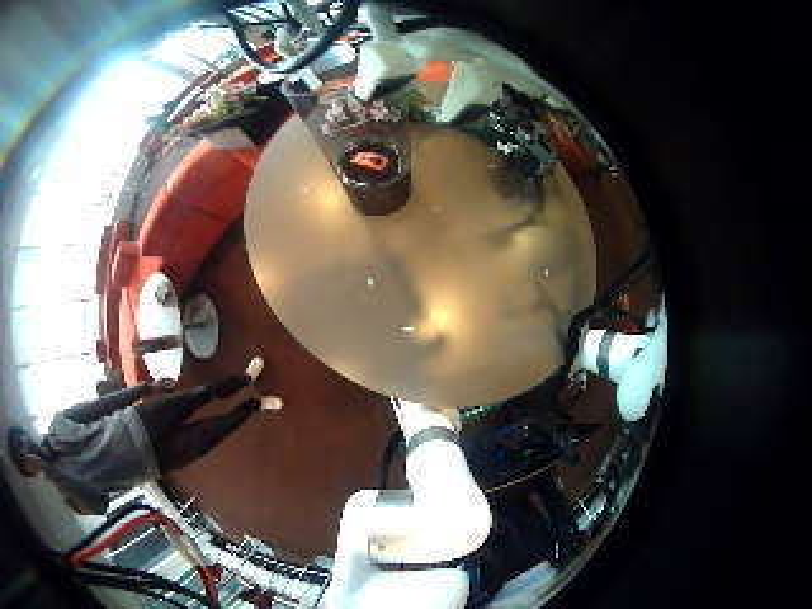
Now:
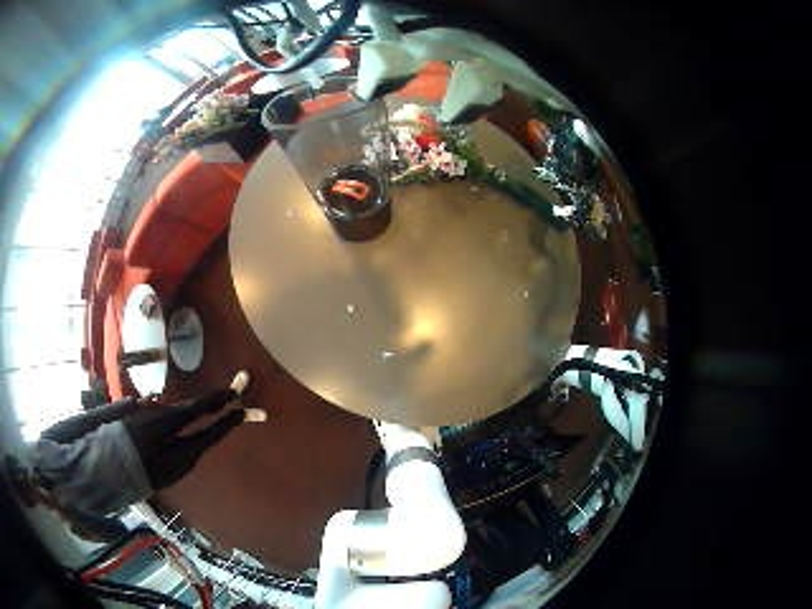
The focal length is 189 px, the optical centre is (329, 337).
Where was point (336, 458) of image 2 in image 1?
[349, 444]
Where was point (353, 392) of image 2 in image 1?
[374, 371]
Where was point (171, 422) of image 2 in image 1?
[184, 404]
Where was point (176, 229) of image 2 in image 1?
[189, 219]
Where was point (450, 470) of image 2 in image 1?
[470, 453]
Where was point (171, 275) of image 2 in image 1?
[185, 263]
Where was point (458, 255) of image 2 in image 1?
[477, 233]
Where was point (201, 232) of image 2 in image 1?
[214, 219]
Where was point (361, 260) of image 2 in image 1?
[380, 237]
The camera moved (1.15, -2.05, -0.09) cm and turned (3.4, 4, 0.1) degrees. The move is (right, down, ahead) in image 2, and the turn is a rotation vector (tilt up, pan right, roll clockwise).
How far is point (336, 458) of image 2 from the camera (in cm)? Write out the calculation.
Match in image 1: (349, 444)
Lens distortion: too large to triangulate
Depth by eye: about 120.3 cm
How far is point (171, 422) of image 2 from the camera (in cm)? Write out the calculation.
Match in image 1: (184, 404)
Lens distortion: too large to triangulate
Depth by eye: about 71.3 cm
